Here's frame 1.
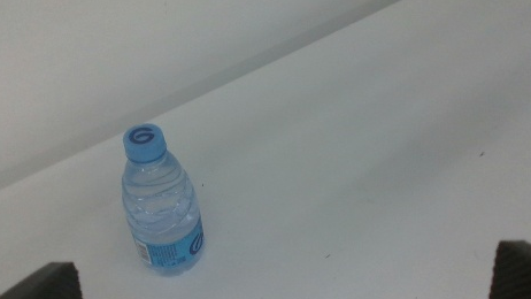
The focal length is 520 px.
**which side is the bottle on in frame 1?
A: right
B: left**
B

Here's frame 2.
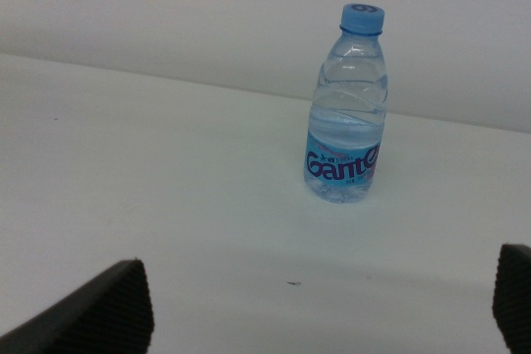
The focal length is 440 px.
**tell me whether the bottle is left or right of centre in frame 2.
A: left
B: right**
B

